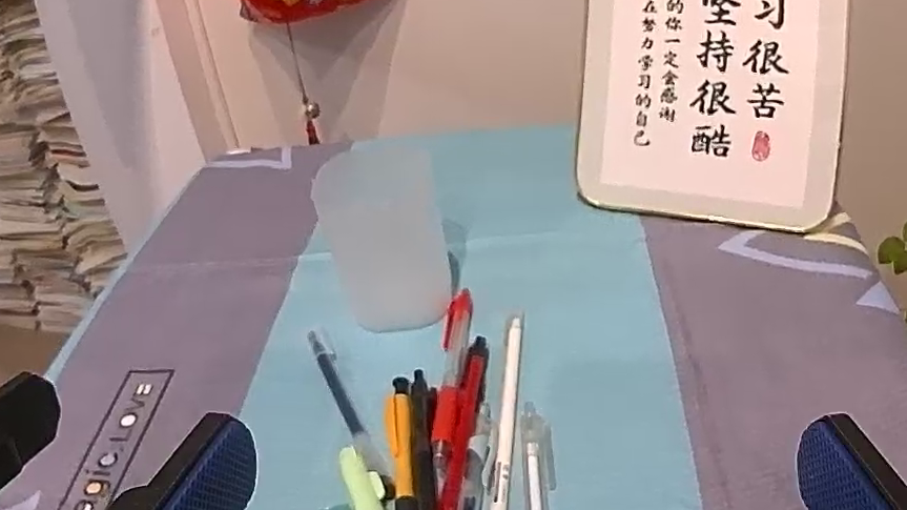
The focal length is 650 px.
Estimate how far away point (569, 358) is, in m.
0.36
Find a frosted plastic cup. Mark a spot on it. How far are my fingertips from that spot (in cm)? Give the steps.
Where the fingertips would meet: pixel (533, 408), depth ≈ 12.9 cm
Frosted plastic cup: pixel (382, 238), depth ≈ 35.4 cm
Ahead = object depth - fingertip depth = 35.4 - 12.9 = 22.5 cm
Right of the fingertips ≈ -8.2 cm
Down from the fingertips ≈ -3.2 cm
Distance = √(ahead² + right² + down²) = √(22.5² + (-8.2)² + (-3.2)²) = 24.2 cm
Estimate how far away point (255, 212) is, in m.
0.53
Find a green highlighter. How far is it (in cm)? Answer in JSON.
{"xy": [368, 501], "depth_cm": 28.1}
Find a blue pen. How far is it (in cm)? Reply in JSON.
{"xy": [339, 390], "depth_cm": 35.1}
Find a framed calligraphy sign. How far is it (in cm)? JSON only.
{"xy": [713, 59], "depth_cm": 43.4}
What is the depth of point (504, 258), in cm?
44.4
